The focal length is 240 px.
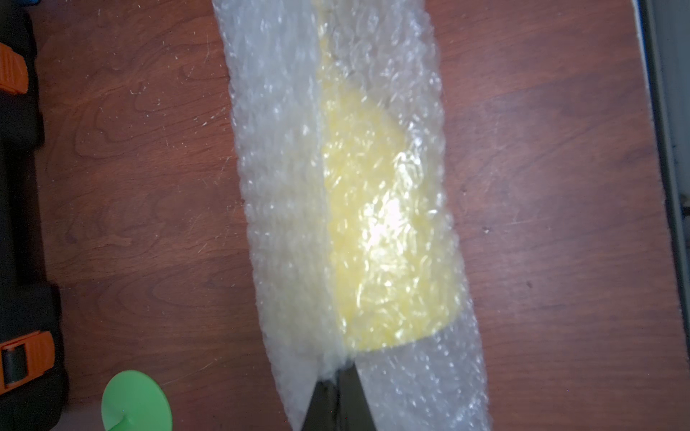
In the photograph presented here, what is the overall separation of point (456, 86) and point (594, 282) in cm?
13.0

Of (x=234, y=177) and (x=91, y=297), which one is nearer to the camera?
(x=234, y=177)

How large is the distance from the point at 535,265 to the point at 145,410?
0.316 metres

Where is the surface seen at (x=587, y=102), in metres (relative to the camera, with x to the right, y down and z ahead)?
(0.136, -0.060, 0.133)

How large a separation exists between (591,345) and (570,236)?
5.8 centimetres

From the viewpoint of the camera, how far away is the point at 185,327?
194 millimetres

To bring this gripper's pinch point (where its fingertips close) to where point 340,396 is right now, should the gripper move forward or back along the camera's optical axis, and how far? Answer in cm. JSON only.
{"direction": "back", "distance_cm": 2.4}

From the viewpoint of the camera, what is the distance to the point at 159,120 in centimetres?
19.3

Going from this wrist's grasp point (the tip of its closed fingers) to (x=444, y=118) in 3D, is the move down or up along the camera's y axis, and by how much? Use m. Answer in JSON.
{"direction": "up", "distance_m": 0.108}

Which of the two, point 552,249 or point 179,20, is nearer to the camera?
point 552,249

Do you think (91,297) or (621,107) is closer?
(621,107)

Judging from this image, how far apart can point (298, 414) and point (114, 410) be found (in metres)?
0.189

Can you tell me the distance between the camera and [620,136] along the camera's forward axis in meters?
0.130

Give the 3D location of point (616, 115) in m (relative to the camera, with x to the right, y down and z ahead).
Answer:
(0.149, -0.052, 0.130)

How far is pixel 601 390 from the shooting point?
13.5 centimetres

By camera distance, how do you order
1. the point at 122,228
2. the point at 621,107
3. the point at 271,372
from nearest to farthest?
the point at 621,107
the point at 271,372
the point at 122,228

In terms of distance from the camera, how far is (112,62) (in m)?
0.202

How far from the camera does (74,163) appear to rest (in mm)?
215

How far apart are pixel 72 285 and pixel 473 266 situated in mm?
337

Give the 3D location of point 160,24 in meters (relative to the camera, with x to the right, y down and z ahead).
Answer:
(-0.142, -0.144, 0.190)

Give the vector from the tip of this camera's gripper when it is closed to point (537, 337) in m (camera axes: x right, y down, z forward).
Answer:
(0.115, 0.014, 0.046)

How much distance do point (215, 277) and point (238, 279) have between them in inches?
0.80

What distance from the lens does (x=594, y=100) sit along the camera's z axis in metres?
0.132

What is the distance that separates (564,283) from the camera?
13.8 centimetres

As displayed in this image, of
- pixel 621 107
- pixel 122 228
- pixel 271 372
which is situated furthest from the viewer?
pixel 122 228

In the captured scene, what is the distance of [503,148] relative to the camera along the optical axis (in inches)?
5.58

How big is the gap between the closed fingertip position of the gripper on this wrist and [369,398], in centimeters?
6.5
